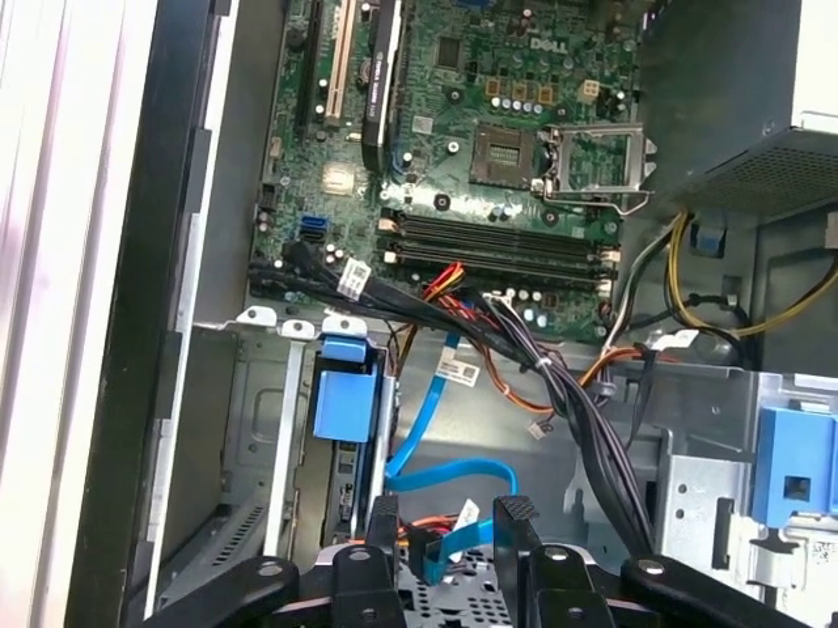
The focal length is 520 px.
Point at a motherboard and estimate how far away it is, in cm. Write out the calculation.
Location: (447, 131)
Endpoints: (272, 120), (642, 177)
Size in pixels = sqrt((642 - 272)**2 + (177 - 120)**2) = 374 px
Physical size ~ 24.6 cm
Depth = focal length * physical size / size in pixels = 520 * 24.6 / 374 = 34.2 cm
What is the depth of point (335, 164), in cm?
34.5
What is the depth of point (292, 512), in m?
0.20
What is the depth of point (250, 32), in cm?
27.5
